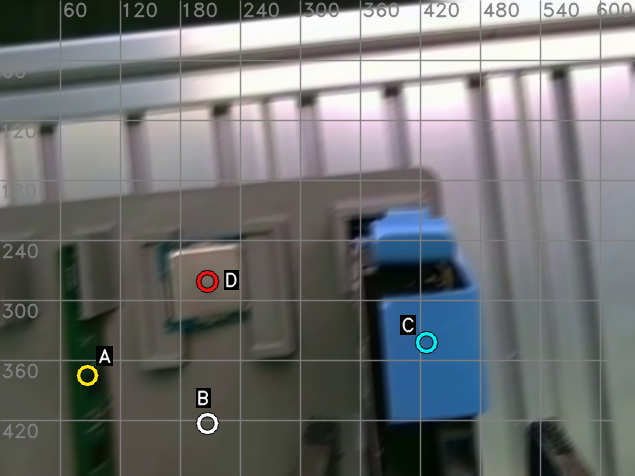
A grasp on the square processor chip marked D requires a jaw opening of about 32mm.
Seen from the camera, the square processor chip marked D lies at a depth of 266mm.
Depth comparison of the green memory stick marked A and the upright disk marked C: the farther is the green memory stick.
